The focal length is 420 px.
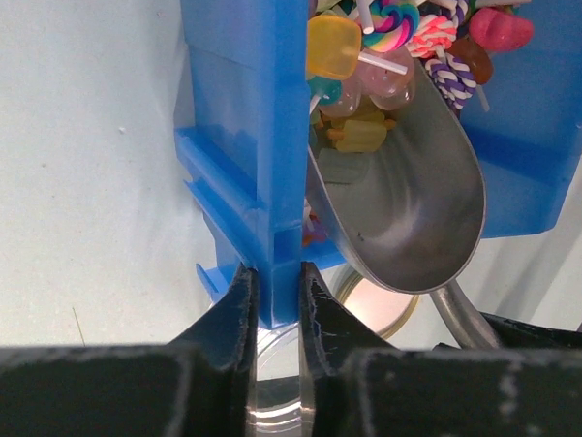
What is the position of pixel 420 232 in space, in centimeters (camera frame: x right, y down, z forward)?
(6.4, 0.7, 20.5)

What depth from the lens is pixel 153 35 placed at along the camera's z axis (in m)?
0.183

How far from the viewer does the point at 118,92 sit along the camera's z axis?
0.612ft

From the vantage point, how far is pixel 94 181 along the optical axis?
0.649 feet

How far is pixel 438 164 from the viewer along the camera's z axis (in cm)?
20.6

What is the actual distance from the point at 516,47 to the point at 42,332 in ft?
0.894

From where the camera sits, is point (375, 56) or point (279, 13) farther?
point (375, 56)

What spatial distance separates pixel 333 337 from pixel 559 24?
0.581 feet

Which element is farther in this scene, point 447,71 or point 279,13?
point 447,71

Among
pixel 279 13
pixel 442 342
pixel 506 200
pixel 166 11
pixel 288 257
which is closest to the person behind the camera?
pixel 279 13

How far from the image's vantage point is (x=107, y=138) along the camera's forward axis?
0.631ft

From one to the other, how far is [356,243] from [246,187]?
0.260 feet

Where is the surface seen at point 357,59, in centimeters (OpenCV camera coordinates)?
(2.6, -6.1, 16.1)

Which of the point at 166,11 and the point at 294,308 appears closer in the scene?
the point at 294,308

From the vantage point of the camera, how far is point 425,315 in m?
0.395

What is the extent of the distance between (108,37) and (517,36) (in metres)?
0.177

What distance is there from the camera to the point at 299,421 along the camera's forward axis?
260 millimetres

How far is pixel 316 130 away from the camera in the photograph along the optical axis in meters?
0.200

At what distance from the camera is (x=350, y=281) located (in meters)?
0.315

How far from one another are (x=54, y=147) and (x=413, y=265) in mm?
170

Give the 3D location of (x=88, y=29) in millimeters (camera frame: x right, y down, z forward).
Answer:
(-84, -78, 171)

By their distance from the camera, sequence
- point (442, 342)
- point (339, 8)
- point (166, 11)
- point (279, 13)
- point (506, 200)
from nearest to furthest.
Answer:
point (279, 13) < point (339, 8) < point (166, 11) < point (506, 200) < point (442, 342)

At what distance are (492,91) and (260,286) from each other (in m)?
0.158
